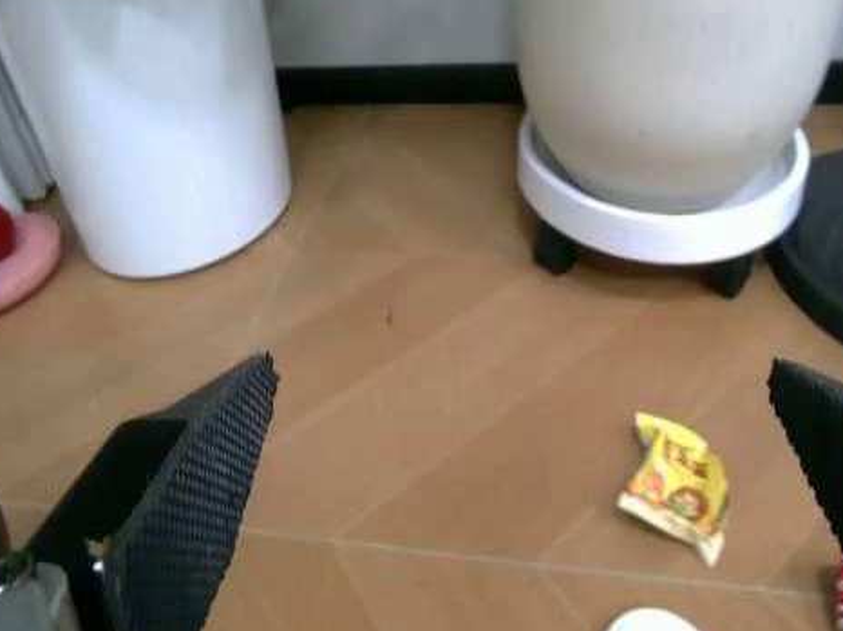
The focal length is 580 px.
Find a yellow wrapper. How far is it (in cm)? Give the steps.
Pixel: (675, 494)
Endpoints: (632, 480), (727, 499)
Apparent size = sqrt((727 - 632)^2 + (499 - 480)^2) = 97 px
Real size ≈ 9.4 cm
Distance from the camera = focal length * real size / apparent size = 580 * 9.4 / 97 = 56.2 cm
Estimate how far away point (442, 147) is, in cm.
109.0
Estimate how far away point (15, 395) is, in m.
0.739
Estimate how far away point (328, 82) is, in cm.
121.9
